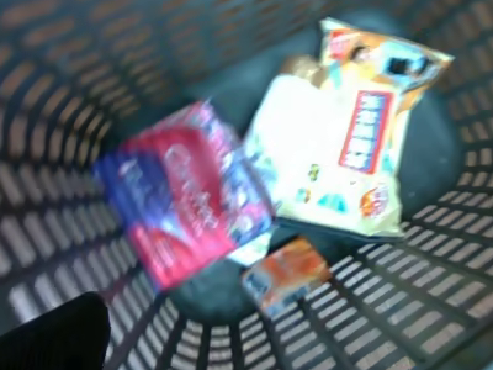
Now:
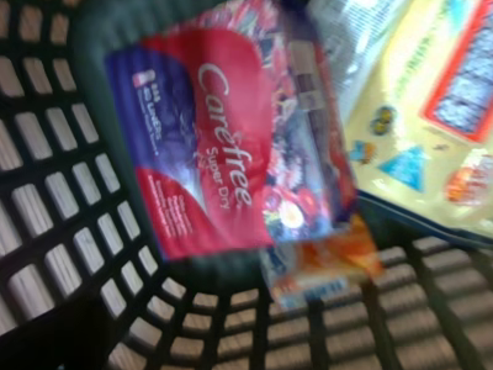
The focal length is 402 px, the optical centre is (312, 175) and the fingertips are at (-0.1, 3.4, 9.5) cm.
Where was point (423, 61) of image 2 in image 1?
[331, 133]
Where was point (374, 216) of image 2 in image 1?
[320, 241]
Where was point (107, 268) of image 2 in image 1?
[141, 322]
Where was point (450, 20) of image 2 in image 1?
[342, 108]
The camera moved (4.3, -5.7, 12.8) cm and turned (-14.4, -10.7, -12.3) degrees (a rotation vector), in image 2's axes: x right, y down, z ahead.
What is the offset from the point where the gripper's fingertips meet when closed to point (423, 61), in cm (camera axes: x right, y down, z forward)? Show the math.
In image 1: (331, 133)
Lens distortion: small, but the point shifts too little to triangulate reliably
Depth ≈ 25.8 cm
Right of the camera = (x - centre x) × depth / focal length = (423 - 312) × 25.8 / 402 = 7.1 cm
Down from the camera = (y - centre y) × depth / focal length = (61 - 175) × 25.8 / 402 = -7.3 cm
Offset = (right, down, depth) - fingertips = (7.1, -7.3, 25.8) - (-0.1, 3.4, 9.5) = (7.2, -10.7, 16.3) cm
Would the fingertips close on that exact spot? no
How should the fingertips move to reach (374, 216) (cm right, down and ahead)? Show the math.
In image 1: (320, 241)
Lens distortion: small
Corrected for the turn = (320, 241) rotated by (14.4, 10.7, 12.3) degrees = (392, 148)
Disparity in y = 148 - 216 = -68 px
Pixels from centre = 148 - 175 = -27 px
Depth = (focal length × move down - pixels from centre × move ahead) / disparity = (402 × (-5.7) - (-27) × 12.8) / (-68) = (-2291.4 - (-345.6)) / (-68) = -1945.8 / (-68) = 28.6 cm
Right of the camera = (x - centre x) × depth / focal length = (374 - 312) × 28.6 / 402 = 4.4 cm
Down from the camera = (y - centre y) × depth / focal length = (216 - 175) × 28.6 / 402 = 2.9 cm
Offset = (right, down, depth) - fingertips = (4.4, 2.9, 28.6) - (-0.1, 3.4, 9.5) = (4.5, -0.5, 19.1) cm
Would the fingertips close on that exact spot? no
